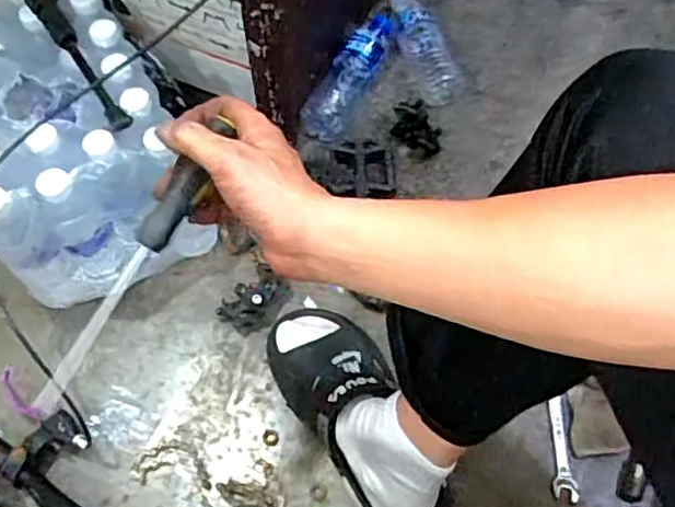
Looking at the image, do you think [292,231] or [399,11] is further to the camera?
[399,11]

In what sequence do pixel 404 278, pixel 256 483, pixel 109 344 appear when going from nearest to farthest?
pixel 404 278 < pixel 256 483 < pixel 109 344

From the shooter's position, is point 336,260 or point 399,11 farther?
point 399,11

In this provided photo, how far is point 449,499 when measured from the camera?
0.736 meters

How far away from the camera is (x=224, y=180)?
0.417m

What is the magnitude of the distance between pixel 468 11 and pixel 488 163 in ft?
0.976

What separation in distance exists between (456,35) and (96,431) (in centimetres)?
76.8

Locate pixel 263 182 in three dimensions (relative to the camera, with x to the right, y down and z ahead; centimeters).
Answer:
(-4.6, -4.4, 41.3)

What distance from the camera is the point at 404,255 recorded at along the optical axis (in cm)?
37.9

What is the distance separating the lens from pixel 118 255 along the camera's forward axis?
0.810 metres

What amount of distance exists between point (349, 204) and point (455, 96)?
2.074 ft

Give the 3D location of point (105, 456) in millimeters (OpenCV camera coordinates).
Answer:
(-260, 226, 755)

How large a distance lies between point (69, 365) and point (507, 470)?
0.483m

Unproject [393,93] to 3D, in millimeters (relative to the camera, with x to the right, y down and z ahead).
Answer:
(85, -243, 1016)

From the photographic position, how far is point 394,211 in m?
0.391

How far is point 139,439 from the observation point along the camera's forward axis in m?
0.765

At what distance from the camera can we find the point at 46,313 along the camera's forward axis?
83.2 cm

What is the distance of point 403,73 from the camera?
1018 millimetres

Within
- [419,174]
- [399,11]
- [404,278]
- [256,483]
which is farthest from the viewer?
[399,11]

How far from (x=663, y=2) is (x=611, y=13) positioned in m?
0.081

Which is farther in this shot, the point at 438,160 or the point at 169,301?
the point at 438,160

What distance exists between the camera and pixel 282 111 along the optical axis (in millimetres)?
851

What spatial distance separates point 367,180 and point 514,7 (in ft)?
1.411
